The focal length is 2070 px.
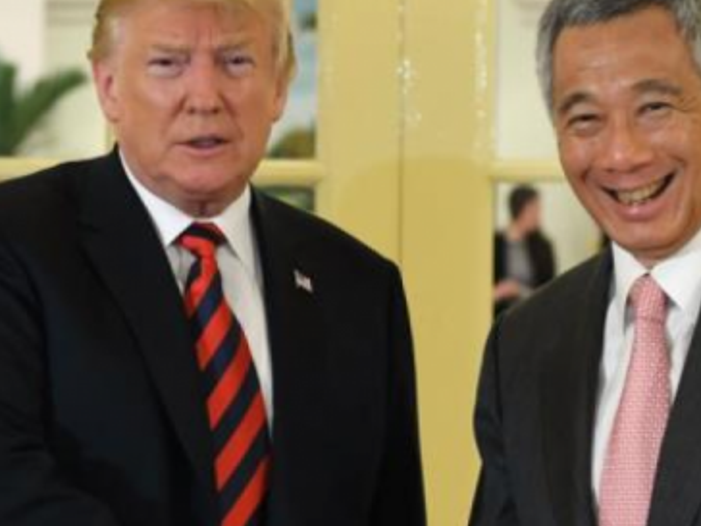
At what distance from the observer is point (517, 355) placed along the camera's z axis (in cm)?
235

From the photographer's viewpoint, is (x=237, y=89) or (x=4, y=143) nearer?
(x=237, y=89)

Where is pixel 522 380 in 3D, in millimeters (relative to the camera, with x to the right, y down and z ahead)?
(193, 131, 2312)

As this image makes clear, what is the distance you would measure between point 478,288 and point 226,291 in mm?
784

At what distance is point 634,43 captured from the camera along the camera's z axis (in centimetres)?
217

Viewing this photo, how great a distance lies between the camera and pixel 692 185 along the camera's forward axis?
7.17 ft

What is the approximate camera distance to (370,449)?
2411 millimetres

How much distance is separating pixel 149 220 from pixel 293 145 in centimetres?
81

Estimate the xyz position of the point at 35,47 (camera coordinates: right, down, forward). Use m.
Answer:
(-0.48, -0.33, 3.14)

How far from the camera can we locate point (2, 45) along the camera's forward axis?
10.3ft

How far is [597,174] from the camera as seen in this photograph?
7.23ft

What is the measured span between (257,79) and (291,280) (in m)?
0.24

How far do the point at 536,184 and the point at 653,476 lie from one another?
1.03 meters

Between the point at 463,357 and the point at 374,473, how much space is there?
2.26 feet

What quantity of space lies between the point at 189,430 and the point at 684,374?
1.73ft

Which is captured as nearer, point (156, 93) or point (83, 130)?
point (156, 93)

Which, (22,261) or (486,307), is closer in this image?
(22,261)

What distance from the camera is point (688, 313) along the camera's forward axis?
2.19m

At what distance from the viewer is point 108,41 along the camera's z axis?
2330mm

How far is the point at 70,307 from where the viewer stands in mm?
2239

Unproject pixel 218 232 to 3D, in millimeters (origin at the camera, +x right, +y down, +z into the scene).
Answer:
(-150, -35, 2359)
